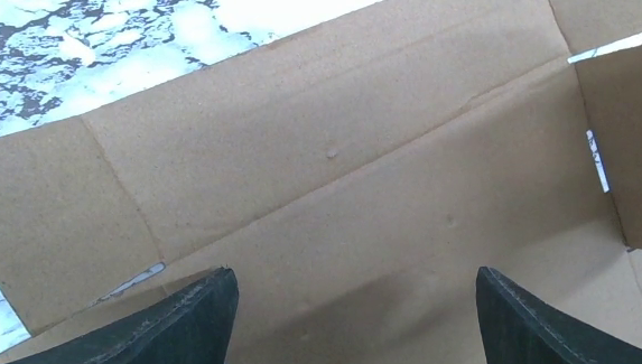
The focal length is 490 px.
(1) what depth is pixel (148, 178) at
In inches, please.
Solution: 5.9 inches
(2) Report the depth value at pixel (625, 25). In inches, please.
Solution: 8.3 inches
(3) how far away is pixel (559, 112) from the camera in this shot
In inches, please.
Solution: 7.8 inches
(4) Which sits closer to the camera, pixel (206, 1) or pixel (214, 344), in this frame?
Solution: pixel (214, 344)
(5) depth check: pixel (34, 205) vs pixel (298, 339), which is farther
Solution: pixel (298, 339)
